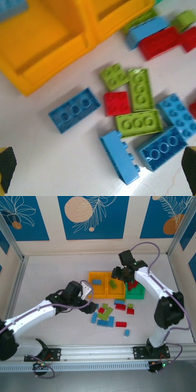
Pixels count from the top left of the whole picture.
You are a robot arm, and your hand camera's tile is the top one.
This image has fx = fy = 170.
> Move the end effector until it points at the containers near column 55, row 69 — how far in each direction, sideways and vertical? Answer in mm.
Left by 52 mm, then up by 5 mm.
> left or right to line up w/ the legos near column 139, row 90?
Right.
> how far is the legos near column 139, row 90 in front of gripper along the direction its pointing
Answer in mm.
160 mm.
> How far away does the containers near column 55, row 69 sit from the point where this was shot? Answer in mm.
216 mm.
